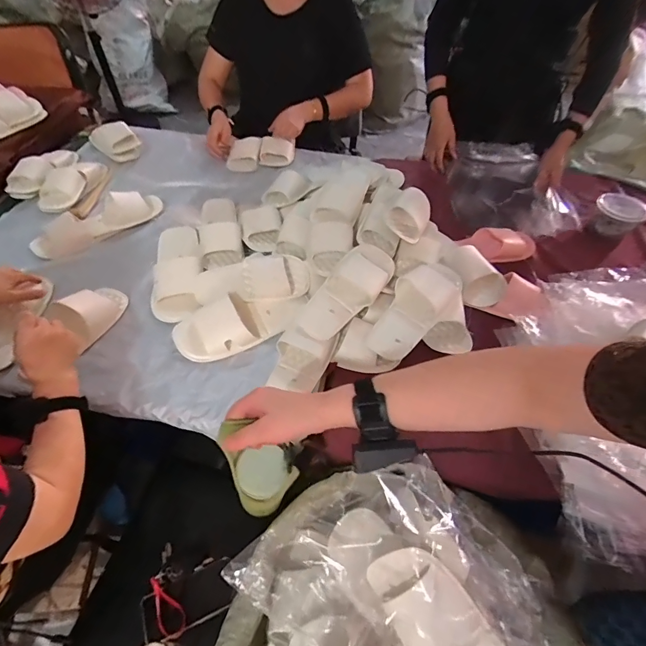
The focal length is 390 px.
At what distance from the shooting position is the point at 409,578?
0.52 metres

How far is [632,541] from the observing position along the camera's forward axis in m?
0.55

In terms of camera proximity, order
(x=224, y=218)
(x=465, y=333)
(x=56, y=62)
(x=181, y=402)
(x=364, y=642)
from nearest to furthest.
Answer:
(x=364, y=642), (x=181, y=402), (x=465, y=333), (x=224, y=218), (x=56, y=62)

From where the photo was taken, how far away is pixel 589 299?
84.6 centimetres

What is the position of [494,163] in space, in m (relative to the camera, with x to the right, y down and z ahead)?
(0.585, -0.545, 1.335)

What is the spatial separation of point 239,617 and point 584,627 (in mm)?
557

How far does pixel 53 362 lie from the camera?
60.2 cm

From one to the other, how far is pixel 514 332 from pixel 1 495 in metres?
0.85

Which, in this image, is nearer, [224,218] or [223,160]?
[224,218]

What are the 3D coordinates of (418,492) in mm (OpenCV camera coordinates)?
(134, 239, 551)

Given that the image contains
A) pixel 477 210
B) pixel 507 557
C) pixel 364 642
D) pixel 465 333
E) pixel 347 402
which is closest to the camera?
pixel 347 402

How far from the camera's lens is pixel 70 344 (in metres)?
0.63

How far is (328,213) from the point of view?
84.9cm

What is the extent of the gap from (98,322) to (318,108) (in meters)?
0.97

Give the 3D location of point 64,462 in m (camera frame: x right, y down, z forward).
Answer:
(-0.355, 0.191, 0.538)

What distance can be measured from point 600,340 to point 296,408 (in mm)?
695

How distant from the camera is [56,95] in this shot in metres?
1.29

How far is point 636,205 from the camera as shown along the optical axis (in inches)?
41.16

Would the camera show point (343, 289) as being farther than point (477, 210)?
No

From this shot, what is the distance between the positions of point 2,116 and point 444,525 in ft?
4.96

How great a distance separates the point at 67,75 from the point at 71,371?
2342 millimetres

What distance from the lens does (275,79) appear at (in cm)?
144.8

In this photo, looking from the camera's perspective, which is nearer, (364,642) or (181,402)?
(364,642)
